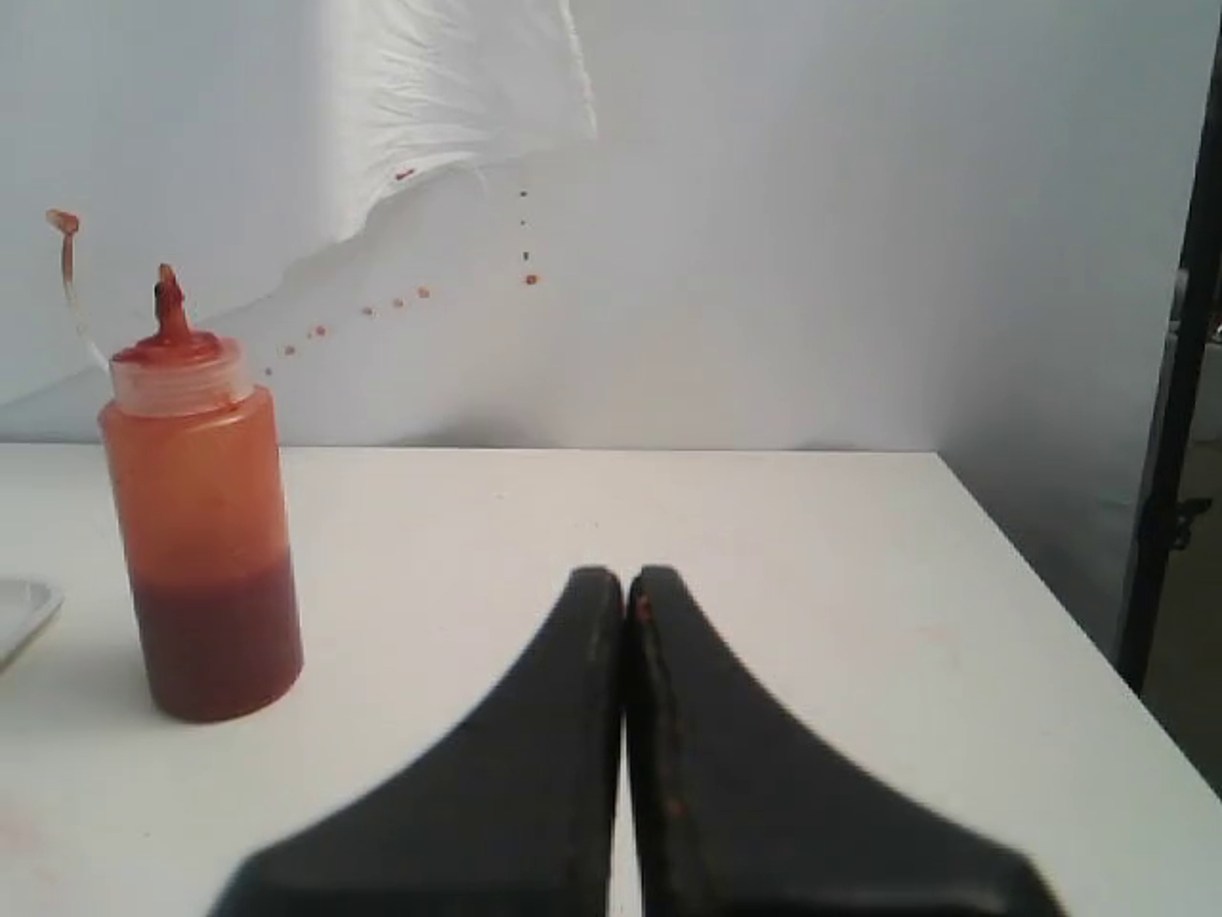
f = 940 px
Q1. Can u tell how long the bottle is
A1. 8.2 in

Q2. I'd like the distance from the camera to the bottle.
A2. 16.2 in

